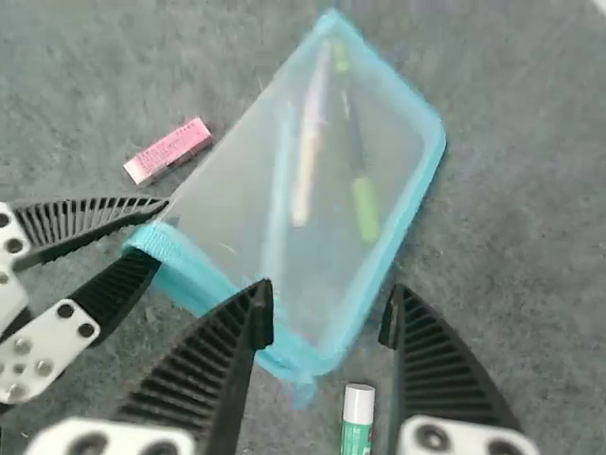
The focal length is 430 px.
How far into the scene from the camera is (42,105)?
300 millimetres

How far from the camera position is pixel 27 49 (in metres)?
0.30

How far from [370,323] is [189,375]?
221 millimetres

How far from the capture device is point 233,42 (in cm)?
31.6

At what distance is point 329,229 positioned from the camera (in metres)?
0.29

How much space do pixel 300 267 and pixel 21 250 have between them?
0.16 m

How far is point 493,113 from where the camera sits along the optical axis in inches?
12.68

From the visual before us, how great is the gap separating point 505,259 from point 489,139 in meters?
0.09

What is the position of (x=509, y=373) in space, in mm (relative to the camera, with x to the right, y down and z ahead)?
(141, 103, 303)

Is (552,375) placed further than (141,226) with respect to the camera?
Yes

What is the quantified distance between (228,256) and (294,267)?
0.05 meters

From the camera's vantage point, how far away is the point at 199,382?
91 millimetres

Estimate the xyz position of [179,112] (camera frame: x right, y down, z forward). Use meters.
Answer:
(-0.094, -0.083, 0.307)

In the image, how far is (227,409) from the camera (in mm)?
91

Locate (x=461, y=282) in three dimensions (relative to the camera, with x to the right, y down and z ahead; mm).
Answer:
(108, 40, 307)

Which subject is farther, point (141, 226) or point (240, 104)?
point (240, 104)

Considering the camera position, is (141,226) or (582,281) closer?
(141,226)

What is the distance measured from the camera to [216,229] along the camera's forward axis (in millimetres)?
247

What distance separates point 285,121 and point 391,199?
9.4 centimetres

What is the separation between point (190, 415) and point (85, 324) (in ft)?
0.35

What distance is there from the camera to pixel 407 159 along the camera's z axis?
0.31 meters
